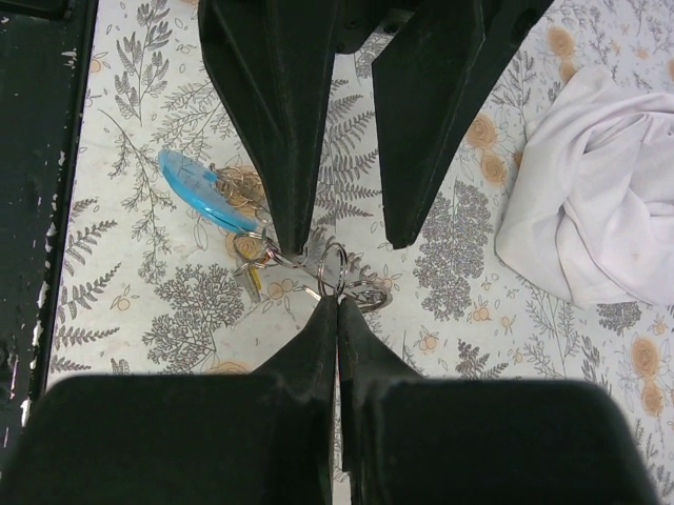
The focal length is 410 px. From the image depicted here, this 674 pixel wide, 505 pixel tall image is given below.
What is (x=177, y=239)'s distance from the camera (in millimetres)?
288

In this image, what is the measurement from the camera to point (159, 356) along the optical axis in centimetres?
27.1

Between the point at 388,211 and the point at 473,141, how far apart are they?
27.7 centimetres

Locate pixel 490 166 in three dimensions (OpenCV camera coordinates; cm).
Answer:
(14.3, -8.7, 39.4)

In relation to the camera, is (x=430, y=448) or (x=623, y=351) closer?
(x=430, y=448)

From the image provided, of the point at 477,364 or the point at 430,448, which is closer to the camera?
the point at 430,448

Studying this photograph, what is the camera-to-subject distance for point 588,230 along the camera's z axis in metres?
0.39

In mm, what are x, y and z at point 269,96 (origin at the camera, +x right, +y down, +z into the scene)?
(-21, -47, 119)

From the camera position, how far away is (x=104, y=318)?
26.4cm

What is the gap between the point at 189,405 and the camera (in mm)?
33

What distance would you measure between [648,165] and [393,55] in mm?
374

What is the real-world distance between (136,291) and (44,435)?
267mm

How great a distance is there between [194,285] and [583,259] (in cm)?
35.6

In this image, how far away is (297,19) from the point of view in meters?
0.09

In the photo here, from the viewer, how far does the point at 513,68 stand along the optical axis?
43.1 centimetres

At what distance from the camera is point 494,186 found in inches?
15.40

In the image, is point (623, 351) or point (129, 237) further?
point (623, 351)

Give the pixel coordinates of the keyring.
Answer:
[334, 269]
